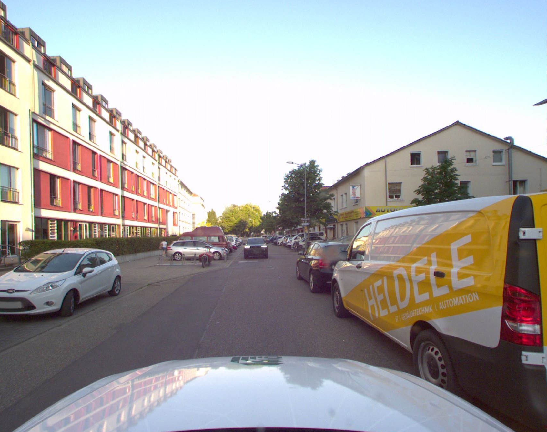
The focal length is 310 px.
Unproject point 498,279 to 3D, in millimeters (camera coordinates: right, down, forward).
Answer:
(1513, 437, 2220)

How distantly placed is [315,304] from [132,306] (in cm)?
451

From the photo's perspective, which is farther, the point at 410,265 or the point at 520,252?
the point at 410,265

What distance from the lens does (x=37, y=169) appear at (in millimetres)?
21877

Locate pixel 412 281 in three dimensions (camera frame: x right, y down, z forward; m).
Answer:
(1.39, 0.67, 3.24)

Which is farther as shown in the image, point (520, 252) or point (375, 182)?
point (375, 182)

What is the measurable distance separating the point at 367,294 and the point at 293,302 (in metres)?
3.28

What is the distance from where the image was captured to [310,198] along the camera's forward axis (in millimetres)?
32676

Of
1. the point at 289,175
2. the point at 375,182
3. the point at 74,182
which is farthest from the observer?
the point at 289,175

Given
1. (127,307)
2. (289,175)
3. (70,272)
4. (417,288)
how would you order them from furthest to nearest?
(289,175), (127,307), (70,272), (417,288)

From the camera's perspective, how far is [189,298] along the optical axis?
7874mm

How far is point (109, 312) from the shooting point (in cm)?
692

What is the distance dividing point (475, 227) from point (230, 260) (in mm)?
19981

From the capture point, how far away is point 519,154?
32.0m

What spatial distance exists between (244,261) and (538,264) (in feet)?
60.2

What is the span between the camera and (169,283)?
37.6 feet

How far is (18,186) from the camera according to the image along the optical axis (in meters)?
19.9

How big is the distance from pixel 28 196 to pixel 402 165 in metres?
31.1

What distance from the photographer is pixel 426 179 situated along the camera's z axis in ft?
86.5

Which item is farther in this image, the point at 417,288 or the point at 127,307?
the point at 127,307

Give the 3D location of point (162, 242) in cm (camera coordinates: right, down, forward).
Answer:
(-950, 223, 2568)

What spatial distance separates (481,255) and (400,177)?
1209 inches

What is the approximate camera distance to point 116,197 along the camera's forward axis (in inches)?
1393
